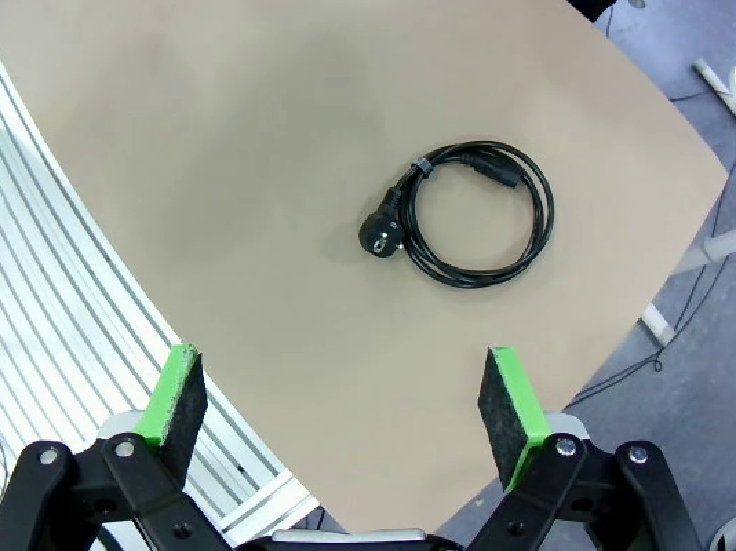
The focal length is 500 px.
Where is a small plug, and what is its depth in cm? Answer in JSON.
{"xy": [382, 234], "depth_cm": 43.4}
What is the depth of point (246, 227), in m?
0.476
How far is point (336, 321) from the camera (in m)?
0.452
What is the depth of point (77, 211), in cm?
64.4
